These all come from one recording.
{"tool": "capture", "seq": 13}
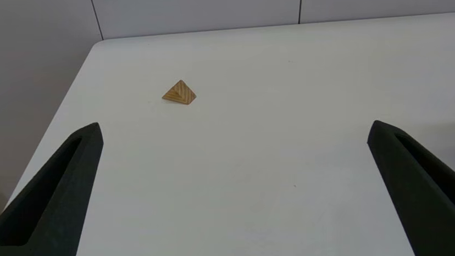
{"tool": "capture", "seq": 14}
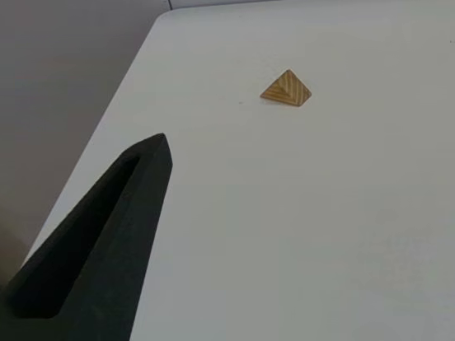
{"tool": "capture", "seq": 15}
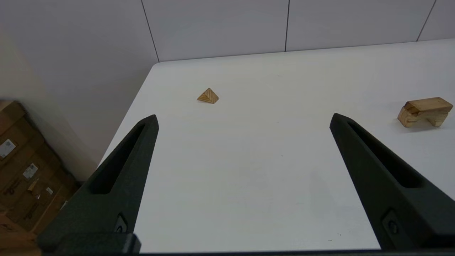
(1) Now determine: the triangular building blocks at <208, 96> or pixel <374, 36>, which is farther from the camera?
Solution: Between pixel <374, 36> and the triangular building blocks at <208, 96>, the one that lies farther from the camera is pixel <374, 36>.
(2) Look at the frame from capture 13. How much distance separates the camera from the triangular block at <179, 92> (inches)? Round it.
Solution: In camera coordinates, the triangular block at <179, 92> has a depth of 21 inches.
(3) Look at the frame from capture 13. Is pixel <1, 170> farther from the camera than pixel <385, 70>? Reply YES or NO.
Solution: YES.
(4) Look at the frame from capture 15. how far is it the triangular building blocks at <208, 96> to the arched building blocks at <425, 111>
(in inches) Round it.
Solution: The Euclidean distance from the triangular building blocks at <208, 96> to the arched building blocks at <425, 111> measures 16 inches.
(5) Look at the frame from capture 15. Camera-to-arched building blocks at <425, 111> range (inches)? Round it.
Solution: The depth of the arched building blocks at <425, 111> is 15 inches.
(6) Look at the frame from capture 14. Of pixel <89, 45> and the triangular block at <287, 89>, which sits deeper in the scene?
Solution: Ranking pixel <89, 45> and the triangular block at <287, 89> by depth, the farther comes out as pixel <89, 45>.
